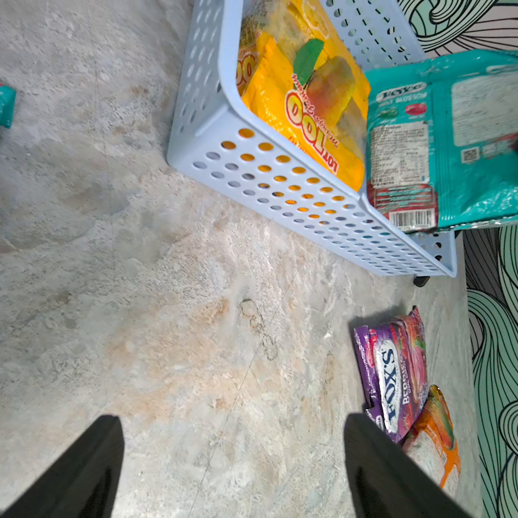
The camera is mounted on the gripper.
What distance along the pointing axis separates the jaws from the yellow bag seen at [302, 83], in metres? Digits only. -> 0.208
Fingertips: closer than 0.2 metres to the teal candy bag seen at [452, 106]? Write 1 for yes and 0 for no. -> 0
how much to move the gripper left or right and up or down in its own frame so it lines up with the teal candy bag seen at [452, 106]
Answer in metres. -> right 0.215, up 0.088
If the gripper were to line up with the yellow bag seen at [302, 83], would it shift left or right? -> right
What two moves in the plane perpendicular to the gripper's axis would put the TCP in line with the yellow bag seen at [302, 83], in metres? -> right 0.056, up 0.104
